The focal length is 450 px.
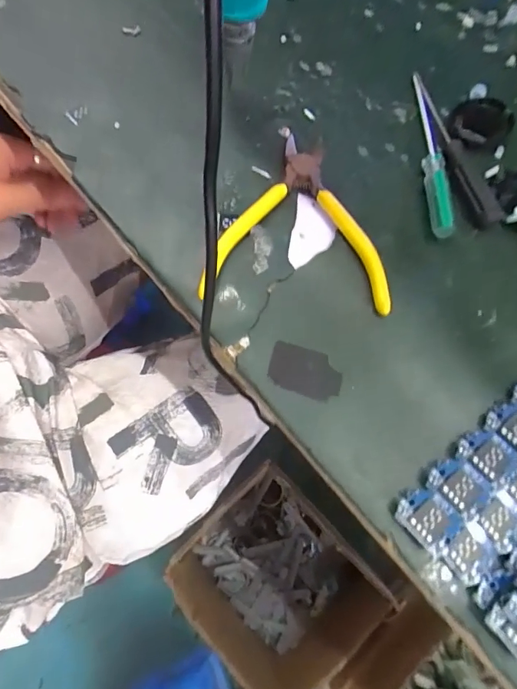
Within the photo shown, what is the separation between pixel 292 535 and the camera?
0.842 metres

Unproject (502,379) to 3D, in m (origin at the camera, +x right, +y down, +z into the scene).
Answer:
(0.131, 0.019, 0.240)

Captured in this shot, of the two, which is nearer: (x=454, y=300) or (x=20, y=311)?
(x=454, y=300)

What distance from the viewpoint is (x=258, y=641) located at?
790mm

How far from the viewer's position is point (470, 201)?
0.883ft

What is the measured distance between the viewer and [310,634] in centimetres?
80.5

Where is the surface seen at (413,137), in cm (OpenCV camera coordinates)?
(10.0, -13.3, 28.9)

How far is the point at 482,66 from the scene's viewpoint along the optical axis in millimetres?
305

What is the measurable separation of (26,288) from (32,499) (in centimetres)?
20.8

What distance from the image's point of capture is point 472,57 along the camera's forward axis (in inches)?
12.07

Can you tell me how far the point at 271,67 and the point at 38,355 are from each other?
320 millimetres

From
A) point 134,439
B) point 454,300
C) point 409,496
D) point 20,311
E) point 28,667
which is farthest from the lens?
point 28,667

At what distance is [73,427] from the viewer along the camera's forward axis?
15.73 inches

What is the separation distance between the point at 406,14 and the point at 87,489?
443 mm

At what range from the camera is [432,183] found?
267mm

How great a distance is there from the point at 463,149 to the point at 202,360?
27.6 cm

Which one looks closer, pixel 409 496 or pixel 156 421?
pixel 409 496

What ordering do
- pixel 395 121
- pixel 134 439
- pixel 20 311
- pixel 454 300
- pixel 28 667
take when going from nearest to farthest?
1. pixel 454 300
2. pixel 395 121
3. pixel 134 439
4. pixel 20 311
5. pixel 28 667

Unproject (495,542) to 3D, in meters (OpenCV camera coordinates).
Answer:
(0.112, 0.093, 0.212)

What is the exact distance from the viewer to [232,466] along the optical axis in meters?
0.467

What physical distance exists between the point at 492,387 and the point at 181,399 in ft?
0.865

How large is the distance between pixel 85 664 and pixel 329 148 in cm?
93.1

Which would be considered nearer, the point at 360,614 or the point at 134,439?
the point at 134,439
